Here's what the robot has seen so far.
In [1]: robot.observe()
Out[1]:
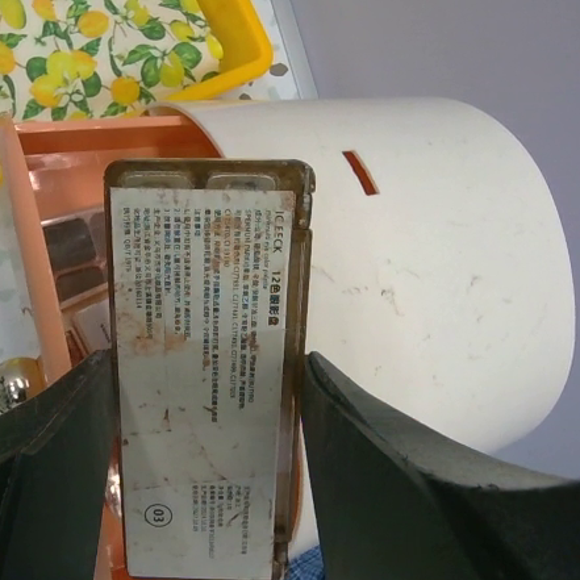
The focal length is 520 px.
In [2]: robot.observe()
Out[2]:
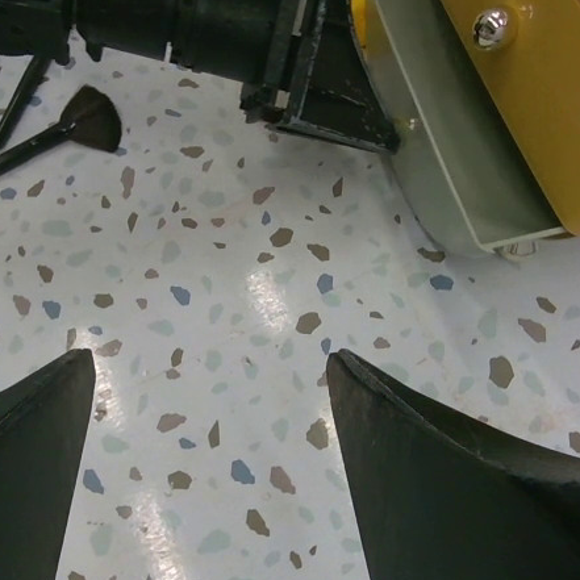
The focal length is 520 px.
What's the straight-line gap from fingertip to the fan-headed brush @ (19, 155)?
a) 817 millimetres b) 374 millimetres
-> b
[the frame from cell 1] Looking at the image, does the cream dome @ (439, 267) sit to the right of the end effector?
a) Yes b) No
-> a
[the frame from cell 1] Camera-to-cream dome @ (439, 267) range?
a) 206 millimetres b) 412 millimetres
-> a
